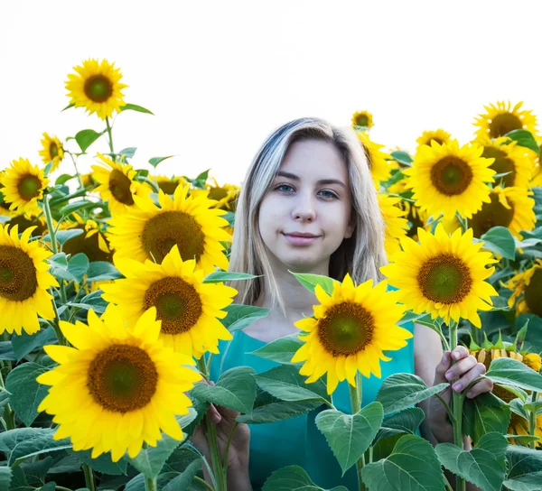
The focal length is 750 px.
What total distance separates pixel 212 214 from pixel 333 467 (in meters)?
0.85

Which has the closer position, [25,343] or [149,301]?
[149,301]

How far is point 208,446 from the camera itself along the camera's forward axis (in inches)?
54.9

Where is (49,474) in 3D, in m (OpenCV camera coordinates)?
(-0.64, 0.66, 2.17)

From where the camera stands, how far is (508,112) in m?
3.94

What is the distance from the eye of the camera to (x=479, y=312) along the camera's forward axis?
2.95 meters

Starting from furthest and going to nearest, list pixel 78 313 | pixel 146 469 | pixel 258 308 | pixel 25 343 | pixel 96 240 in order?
pixel 96 240
pixel 78 313
pixel 25 343
pixel 258 308
pixel 146 469

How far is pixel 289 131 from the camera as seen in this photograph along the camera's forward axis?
2.26 m

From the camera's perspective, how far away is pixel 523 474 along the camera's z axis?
4.96 ft

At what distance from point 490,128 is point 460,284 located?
278cm

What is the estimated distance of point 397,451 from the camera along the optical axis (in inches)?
51.7

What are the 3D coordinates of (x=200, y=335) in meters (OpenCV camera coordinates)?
(-0.12, 0.15, 1.25)

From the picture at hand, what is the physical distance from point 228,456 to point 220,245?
1.37 ft

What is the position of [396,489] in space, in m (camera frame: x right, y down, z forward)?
(0.21, 0.40, 1.24)

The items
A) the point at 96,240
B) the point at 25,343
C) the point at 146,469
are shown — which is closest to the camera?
the point at 146,469

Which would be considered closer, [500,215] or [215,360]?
[215,360]

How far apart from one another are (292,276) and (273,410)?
3.24ft

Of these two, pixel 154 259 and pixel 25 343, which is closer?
pixel 154 259

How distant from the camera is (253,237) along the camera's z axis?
2340mm

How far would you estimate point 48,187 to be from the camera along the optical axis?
8.51 feet

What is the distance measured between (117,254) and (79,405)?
0.55m

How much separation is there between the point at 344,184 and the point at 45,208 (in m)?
1.03

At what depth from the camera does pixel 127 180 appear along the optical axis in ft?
9.32
